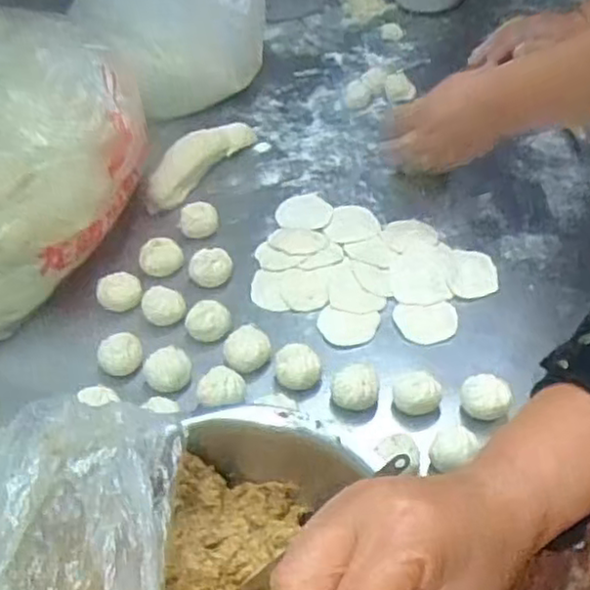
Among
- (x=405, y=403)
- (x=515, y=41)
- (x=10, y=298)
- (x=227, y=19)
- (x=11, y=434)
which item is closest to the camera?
(x=11, y=434)

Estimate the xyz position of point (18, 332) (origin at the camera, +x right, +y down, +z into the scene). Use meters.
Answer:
(-0.268, 0.039, 0.686)

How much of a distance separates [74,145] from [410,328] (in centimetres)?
34.6

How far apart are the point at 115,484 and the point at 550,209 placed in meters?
0.596

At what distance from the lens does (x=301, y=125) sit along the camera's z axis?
94.1cm

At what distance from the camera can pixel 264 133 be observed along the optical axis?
92.7 centimetres

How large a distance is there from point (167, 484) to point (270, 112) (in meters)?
0.624

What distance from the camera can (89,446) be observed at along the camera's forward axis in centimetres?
46.1

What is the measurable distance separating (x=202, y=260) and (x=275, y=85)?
1.208 ft

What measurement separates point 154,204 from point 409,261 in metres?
0.290

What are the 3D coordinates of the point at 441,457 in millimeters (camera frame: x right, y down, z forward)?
(118, 132, 555)

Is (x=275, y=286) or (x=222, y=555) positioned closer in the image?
(x=222, y=555)

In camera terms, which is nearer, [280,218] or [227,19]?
[280,218]

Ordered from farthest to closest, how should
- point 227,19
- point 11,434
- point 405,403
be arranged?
point 227,19 > point 405,403 > point 11,434

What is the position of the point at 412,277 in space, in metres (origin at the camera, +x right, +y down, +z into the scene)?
(0.119, -0.014, 0.729)

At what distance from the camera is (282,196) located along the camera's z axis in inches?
33.08

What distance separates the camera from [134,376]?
64.5cm

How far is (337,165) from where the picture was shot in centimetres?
87.9

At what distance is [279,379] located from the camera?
0.629 m

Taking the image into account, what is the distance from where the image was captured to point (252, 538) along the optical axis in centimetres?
47.3

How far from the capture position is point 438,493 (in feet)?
0.854

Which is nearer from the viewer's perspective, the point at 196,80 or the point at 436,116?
the point at 436,116

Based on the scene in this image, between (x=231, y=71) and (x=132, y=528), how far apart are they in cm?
65.6
